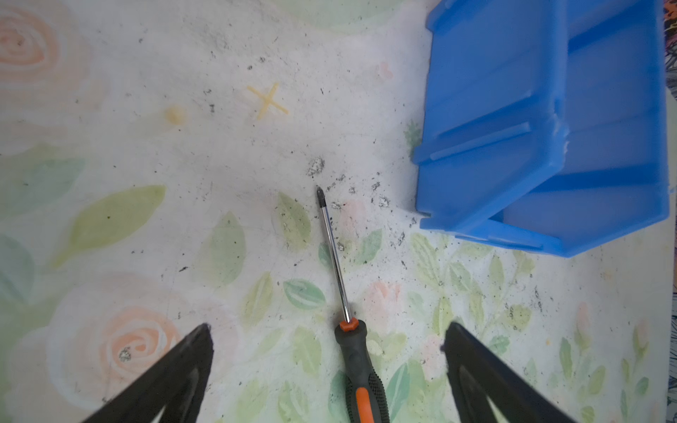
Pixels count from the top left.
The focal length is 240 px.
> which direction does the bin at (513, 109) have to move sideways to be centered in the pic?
Left.
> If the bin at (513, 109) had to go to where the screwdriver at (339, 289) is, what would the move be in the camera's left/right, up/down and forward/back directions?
Left 102 mm, then down 116 mm, then forward 49 mm.
